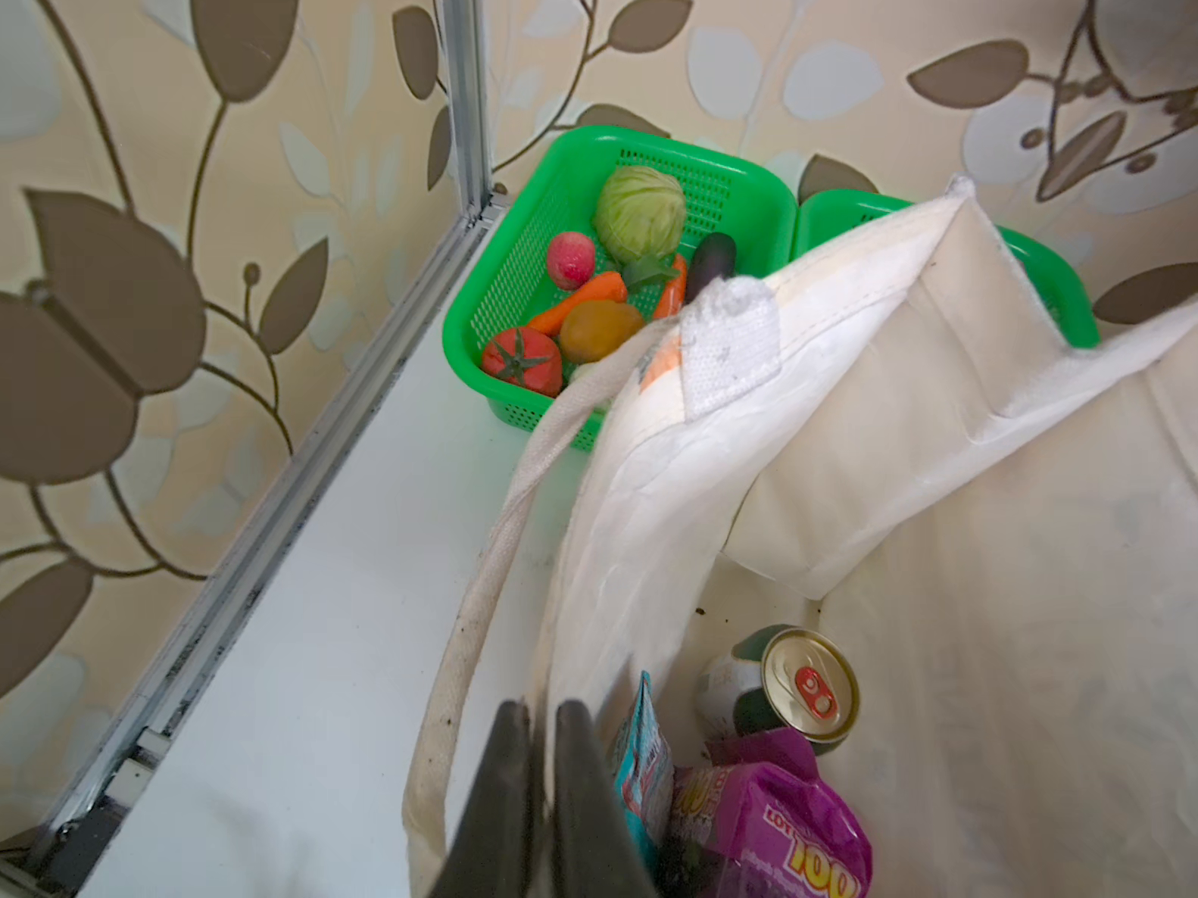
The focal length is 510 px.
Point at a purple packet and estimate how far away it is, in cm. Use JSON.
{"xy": [765, 833], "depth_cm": 18.9}
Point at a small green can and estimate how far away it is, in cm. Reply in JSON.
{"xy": [784, 678], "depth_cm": 25.4}
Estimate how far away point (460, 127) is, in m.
0.608
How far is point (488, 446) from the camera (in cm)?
47.2
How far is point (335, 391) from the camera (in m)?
0.538
